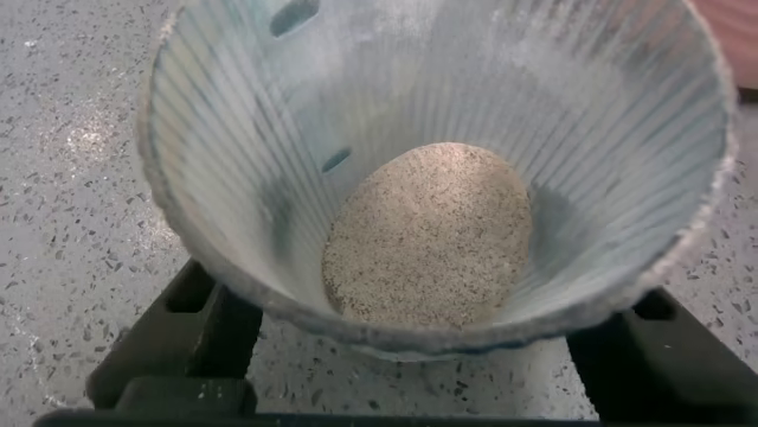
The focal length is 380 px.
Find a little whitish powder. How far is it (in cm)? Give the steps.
Pixel: (428, 248)
Edges: (333, 224), (528, 245)
Span in pixels = sqrt((528 - 333)^2 + (245 - 224)^2) = 196 px
True span ≈ 7.4 cm
Distance from the camera = focal length * true span / span in pixels = 380 * 7.4 / 196 = 14.3 cm
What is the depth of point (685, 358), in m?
0.066
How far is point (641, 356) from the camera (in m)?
0.068
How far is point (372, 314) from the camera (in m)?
0.139
